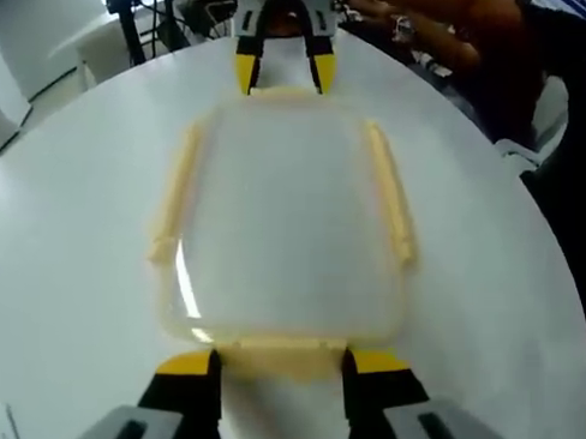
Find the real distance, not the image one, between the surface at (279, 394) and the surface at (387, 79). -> 0.331 m
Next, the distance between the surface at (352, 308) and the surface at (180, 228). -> 0.117 m
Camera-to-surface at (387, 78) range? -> 0.267 m
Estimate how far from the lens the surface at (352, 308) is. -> 0.131 m
